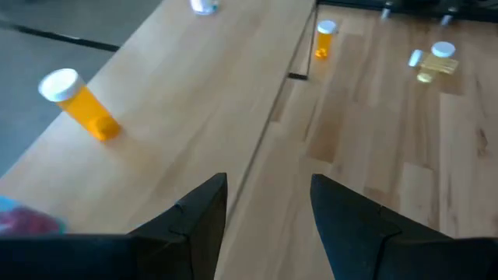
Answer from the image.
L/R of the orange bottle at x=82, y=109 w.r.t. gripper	Left.
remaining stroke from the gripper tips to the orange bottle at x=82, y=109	9.2 cm.
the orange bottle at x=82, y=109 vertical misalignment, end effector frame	1.3 cm up.
